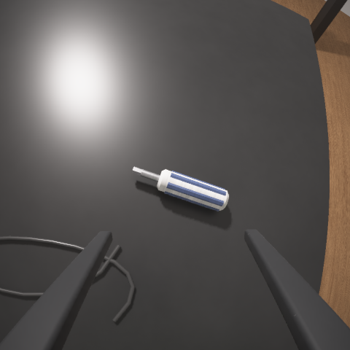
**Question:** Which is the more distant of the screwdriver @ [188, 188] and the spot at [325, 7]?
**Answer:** the spot at [325, 7]

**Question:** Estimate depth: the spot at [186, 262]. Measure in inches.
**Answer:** about 9.6in

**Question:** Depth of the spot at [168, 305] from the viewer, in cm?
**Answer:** about 22.5cm

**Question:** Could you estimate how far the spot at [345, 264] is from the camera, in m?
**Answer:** about 1.222m

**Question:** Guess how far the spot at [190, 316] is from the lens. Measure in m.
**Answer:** about 0.224m

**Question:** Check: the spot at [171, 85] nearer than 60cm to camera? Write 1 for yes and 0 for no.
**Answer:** 1

